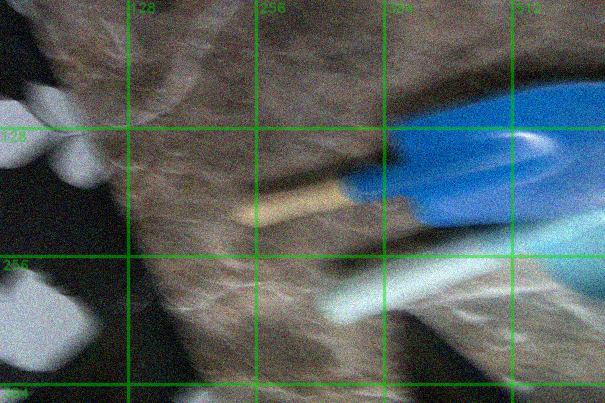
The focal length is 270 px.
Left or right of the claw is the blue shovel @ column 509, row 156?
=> Right.
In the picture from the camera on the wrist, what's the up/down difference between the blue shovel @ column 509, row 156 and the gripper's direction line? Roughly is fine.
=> Up by 0.04 meters.
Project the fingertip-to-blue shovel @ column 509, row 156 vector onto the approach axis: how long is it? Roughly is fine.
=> Approximately 0.05 meters.
